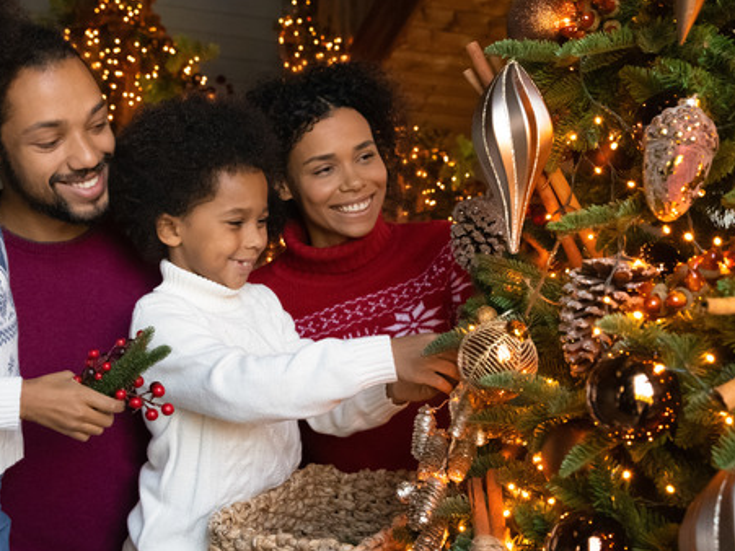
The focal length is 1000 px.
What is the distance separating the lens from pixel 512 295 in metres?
1.17

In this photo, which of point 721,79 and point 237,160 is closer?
point 721,79

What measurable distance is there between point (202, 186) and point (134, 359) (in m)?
0.42

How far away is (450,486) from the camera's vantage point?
1255mm

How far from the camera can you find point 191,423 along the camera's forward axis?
1.48 metres

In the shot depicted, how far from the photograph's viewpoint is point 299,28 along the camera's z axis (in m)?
5.12

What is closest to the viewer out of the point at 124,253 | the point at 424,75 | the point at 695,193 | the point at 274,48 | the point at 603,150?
the point at 695,193

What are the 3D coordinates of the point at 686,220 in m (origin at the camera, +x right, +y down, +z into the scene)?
(0.33, -0.06, 1.05)

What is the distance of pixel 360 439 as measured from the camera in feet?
5.95

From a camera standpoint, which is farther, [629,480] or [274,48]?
[274,48]

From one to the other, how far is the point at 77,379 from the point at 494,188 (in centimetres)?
68

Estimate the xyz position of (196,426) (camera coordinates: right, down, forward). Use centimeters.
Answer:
(-26, 22, 148)

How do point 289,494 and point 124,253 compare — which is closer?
point 289,494

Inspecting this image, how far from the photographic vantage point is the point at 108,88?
4213mm

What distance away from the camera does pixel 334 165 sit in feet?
6.02

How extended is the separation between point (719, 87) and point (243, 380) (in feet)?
2.29

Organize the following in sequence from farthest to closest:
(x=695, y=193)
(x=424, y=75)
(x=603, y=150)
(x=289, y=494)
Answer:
(x=424, y=75) > (x=289, y=494) > (x=603, y=150) > (x=695, y=193)

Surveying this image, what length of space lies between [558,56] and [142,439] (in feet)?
3.36

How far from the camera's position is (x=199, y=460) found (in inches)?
58.0

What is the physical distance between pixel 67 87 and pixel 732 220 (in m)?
1.08

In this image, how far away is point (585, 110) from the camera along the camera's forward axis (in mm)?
1101

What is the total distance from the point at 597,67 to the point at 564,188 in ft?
0.45

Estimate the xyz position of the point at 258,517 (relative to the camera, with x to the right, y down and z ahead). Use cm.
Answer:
(-15, 34, 140)
